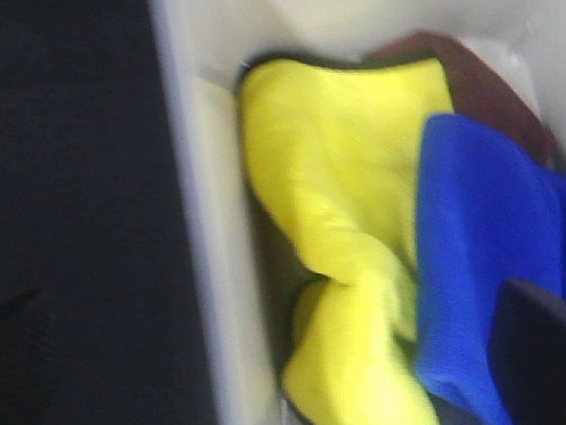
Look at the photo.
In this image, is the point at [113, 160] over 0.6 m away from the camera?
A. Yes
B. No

B

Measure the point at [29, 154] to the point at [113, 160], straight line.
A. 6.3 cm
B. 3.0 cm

A

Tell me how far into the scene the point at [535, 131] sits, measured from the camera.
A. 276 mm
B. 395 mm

B

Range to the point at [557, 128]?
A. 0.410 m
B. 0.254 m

A

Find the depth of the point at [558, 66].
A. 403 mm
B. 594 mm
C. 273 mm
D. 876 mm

A

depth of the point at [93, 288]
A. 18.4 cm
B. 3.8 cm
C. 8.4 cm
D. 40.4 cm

D

